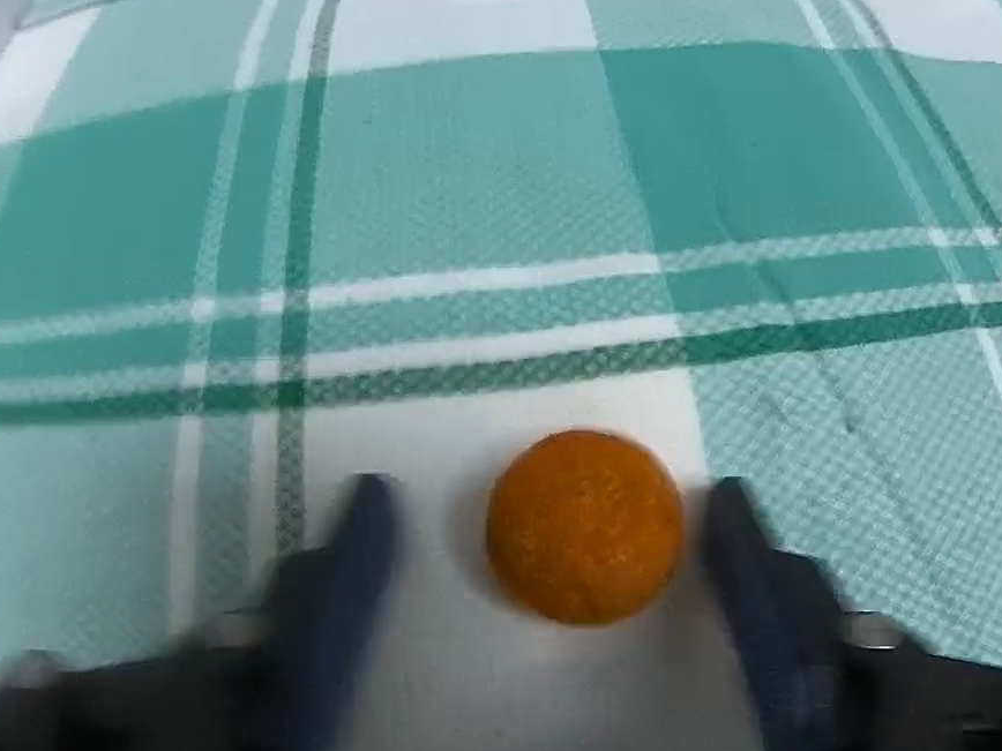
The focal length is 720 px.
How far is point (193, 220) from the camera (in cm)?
16.1
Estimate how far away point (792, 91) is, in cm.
18.5
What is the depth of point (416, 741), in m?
0.103
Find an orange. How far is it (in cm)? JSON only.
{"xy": [583, 528], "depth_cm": 10.3}
